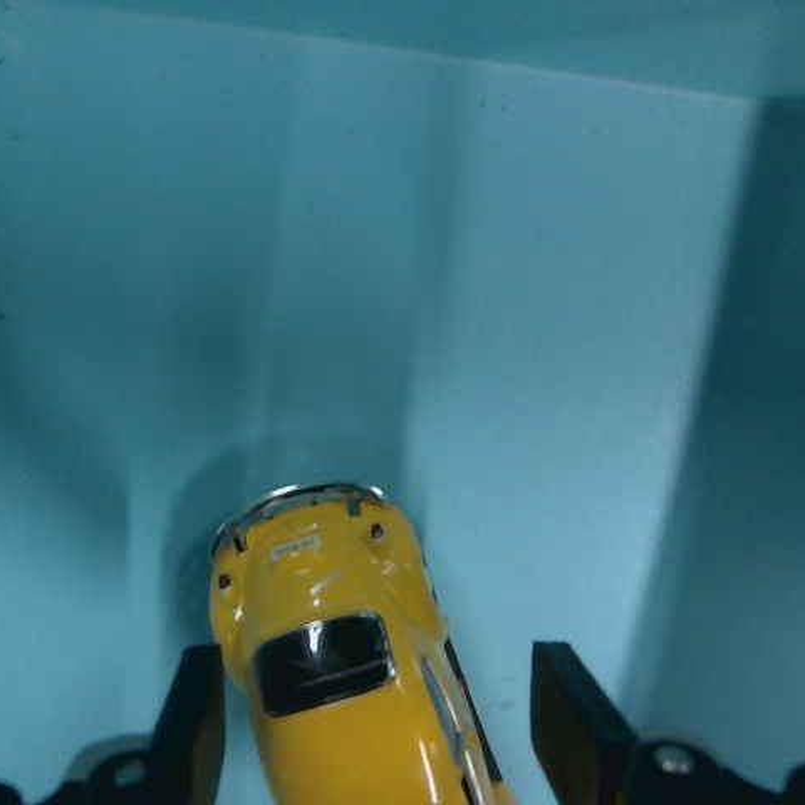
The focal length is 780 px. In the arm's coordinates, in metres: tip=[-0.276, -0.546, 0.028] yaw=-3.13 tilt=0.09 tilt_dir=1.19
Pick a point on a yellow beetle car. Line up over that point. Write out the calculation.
Yellow beetle car: at (331, 629)
Spot straight below the gripper: (376, 688)
Error right in the image ~ -0.009 m
Error up in the image ~ 0.015 m
Image right, in the arm's axes = (cos(yaw), sin(yaw)) = (cos(-3.13), sin(-3.13)) = (-1.000, -0.012)
Image up, in the arm's axes = (-sin(yaw), cos(yaw)) = (0.012, -1.000)
Move = error right * image right + error up * image up = -0.009 * (-1.000, -0.012) + 0.015 * (0.012, -1.000) = (0.009, -0.015) m
New position = tip + move = (-0.276, -0.546) + (0.009, -0.015) = (-0.267, -0.561) m
Distance to move = sqrt(0.009**2 + (-0.015)**2) = 0.017 m
Lined up already (within 0.02 m)? 0.017 < 0.02, so yes
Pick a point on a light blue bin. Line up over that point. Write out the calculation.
Light blue bin: at (133, 267)
Spot straight below the gripper: (376, 688)
Error right in the image ~ -0.051 m
Error up in the image ~ 0.087 m
Image right, in the arm's axes = (cos(yaw), sin(yaw)) = (cos(-3.13), sin(-3.13)) = (-1.000, -0.012)
Image up, in the arm's axes = (-sin(yaw), cos(yaw)) = (0.012, -1.000)
Move = error right * image right + error up * image up = -0.051 * (-1.000, -0.012) + 0.087 * (0.012, -1.000) = (0.052, -0.086) m
New position = tip + move = (-0.276, -0.546) + (0.052, -0.086) = (-0.224, -0.632) m
Distance to move = sqrt(0.052**2 + (-0.086)**2) = 0.100 m
Lined up already (within 0.02 m)? 0.100 >= 0.02, so no
